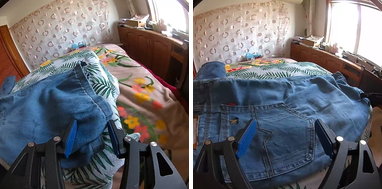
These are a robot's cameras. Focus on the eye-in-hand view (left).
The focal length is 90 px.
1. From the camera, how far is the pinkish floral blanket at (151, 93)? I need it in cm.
41.4 centimetres
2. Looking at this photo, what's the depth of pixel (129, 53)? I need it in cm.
158.0 centimetres
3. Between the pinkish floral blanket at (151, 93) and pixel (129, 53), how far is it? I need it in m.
1.484 metres
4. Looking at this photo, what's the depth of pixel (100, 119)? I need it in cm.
10.8 centimetres
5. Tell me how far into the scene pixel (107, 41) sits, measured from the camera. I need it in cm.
175.4 centimetres
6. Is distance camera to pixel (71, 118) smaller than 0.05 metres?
no
